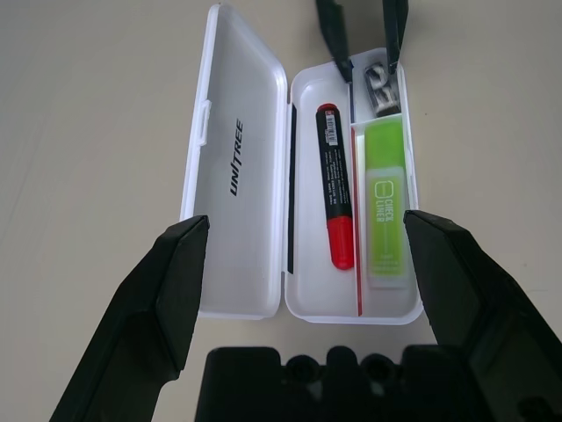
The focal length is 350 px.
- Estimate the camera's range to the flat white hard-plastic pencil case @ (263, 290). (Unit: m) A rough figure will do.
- About 0.22 m
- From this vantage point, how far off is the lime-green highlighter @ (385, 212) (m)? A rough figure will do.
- About 0.22 m
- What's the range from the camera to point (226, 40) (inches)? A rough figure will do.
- About 9 in
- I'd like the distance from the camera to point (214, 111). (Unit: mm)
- About 209 mm
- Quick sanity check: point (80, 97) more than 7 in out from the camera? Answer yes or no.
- Yes
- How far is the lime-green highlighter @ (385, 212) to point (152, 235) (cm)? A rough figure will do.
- About 21 cm
